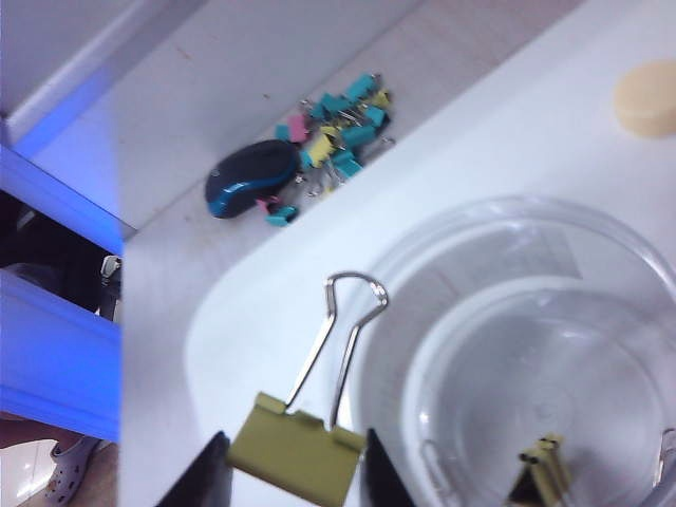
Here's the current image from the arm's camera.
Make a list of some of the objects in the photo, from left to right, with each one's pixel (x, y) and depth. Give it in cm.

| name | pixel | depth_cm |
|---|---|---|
| black computer mouse | [259, 170] | 42.2 |
| pink binder clip | [263, 203] | 42.4 |
| teal binder clip | [281, 131] | 46.8 |
| teal binder clip | [281, 218] | 40.1 |
| pink binder clip | [298, 132] | 44.8 |
| teal binder clip | [305, 161] | 42.7 |
| teal binder clip | [317, 111] | 44.1 |
| teal binder clip | [332, 104] | 43.3 |
| teal binder clip | [341, 156] | 39.3 |
| teal binder clip | [349, 168] | 38.7 |
| teal binder clip | [358, 135] | 39.5 |
| teal binder clip | [367, 83] | 42.5 |
| teal binder clip | [375, 115] | 39.8 |
| clear plastic bowl | [508, 323] | 19.3 |
| beige round object | [644, 100] | 20.2 |

